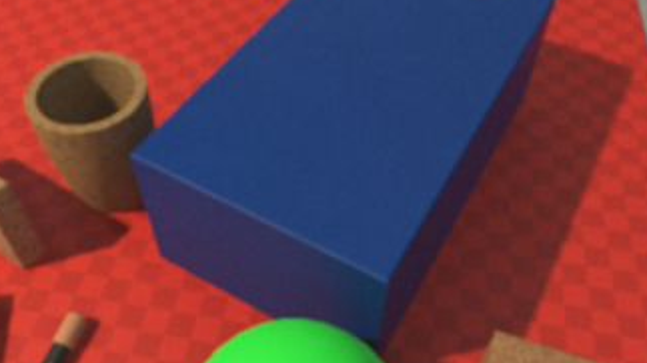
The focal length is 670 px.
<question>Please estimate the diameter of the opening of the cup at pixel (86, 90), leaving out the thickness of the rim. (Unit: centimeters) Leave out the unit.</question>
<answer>4</answer>
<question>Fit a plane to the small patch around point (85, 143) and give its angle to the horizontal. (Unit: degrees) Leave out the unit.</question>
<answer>90</answer>
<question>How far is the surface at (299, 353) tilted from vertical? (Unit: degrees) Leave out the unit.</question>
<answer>70</answer>
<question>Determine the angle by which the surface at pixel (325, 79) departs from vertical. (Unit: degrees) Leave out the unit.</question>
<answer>90</answer>
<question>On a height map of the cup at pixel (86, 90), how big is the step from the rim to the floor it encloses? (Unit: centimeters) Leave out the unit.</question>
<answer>6</answer>
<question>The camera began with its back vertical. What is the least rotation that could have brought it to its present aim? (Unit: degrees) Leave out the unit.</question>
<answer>51</answer>
